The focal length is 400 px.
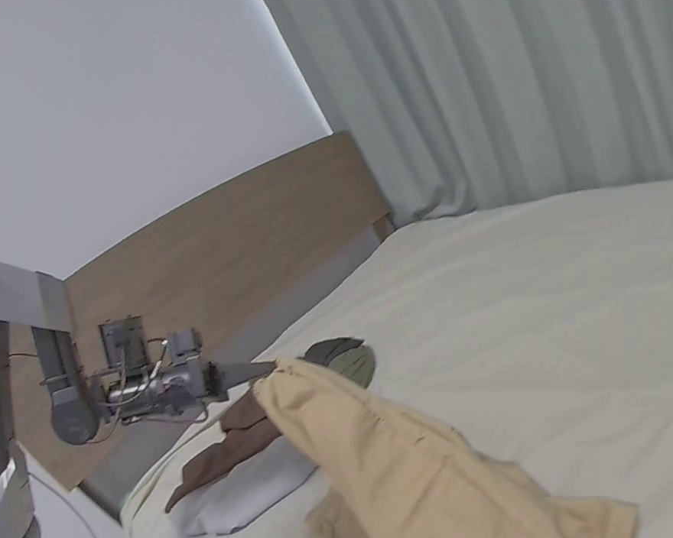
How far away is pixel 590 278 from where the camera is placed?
66.2 centimetres

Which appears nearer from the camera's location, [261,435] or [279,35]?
[261,435]

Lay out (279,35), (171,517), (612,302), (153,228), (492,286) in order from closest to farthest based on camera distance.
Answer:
(612,302)
(171,517)
(492,286)
(153,228)
(279,35)

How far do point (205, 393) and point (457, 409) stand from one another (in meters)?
0.35

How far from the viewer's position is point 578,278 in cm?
68.6

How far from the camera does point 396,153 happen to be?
155.8 cm

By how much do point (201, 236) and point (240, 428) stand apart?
669 mm

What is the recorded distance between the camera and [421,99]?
1433mm

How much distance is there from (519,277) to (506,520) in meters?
0.63

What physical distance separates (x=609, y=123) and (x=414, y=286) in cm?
79.4

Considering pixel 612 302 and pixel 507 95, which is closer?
pixel 612 302

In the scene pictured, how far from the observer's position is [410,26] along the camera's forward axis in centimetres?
128.5

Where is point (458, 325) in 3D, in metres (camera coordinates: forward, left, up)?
(0.757, -0.237, -0.109)

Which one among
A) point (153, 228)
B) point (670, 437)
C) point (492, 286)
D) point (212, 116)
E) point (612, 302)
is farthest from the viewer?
point (212, 116)

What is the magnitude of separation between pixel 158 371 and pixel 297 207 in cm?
105.6

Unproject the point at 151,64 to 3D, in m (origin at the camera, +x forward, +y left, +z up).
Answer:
(1.313, 0.643, 0.688)

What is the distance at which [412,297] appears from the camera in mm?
1002

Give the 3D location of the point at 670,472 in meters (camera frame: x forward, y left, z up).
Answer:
(0.259, -0.319, -0.191)

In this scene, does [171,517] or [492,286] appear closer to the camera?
[171,517]

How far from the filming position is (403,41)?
1374 mm

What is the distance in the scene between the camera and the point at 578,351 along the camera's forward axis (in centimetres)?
50.0

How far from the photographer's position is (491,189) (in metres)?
1.42

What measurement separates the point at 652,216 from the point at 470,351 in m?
0.60
